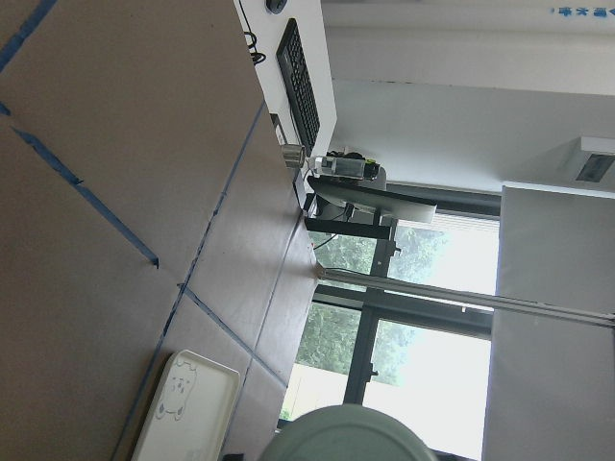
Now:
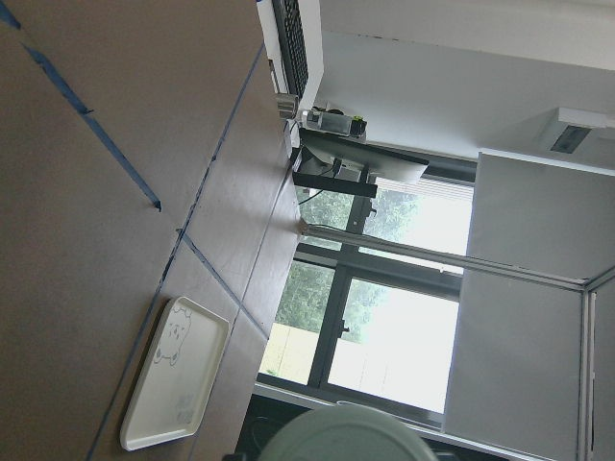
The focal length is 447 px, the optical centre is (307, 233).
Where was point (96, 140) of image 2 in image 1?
[88, 207]
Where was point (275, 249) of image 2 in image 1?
[289, 295]
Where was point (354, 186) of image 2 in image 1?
[368, 229]
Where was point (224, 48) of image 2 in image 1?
[221, 109]
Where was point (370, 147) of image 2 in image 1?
[379, 191]
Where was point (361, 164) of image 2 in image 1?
[373, 207]
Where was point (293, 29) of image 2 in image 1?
[301, 83]
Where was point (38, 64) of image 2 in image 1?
[28, 144]
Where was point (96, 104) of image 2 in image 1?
[88, 174]
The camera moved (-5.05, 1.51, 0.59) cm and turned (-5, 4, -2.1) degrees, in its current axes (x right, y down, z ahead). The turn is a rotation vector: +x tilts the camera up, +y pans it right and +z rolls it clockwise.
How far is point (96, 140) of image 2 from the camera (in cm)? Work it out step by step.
Match in image 1: (88, 207)
Lens distortion: small
Corrected for the turn = (88, 207) rotated by (5, -4, 2.1) degrees = (47, 157)
Disparity in x = 47 − 96 = -49 px
Pixels from centre = 47 − 307 = -260 px
Depth = (focal length × move right − pixels from centre × move ahead) / disparity = (447 × (-5.05) − (-260) × 0.59) / (-49) = (-2257.35 − (-153.4)) / (-49) = -2103.95 / (-49) = 42.9 cm
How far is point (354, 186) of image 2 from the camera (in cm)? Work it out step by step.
Match in image 1: (368, 229)
Lens distortion: small
Corrected for the turn = (368, 229) rotated by (5, -4, 2.1) degrees = (337, 192)
Disparity in x = 337 − 354 = -17 px
Pixels from centre = 337 − 307 = 30 px
Depth = (focal length × move right − pixels from centre × move ahead) / disparity = (447 × (-5.05) − 30 × 0.59) / (-17) = (-2257.35 − 17.7) / (-17) = -2275.05 / (-17) = 133.8 cm
